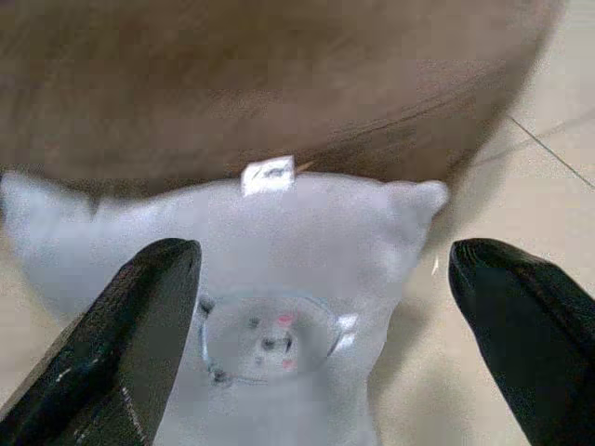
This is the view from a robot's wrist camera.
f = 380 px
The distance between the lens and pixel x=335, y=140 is 25.8 centimeters.
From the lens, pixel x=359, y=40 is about 26.4 centimeters away.
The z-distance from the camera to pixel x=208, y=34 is 26.2 centimeters.
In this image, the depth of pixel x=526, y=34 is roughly 30.9 centimeters.
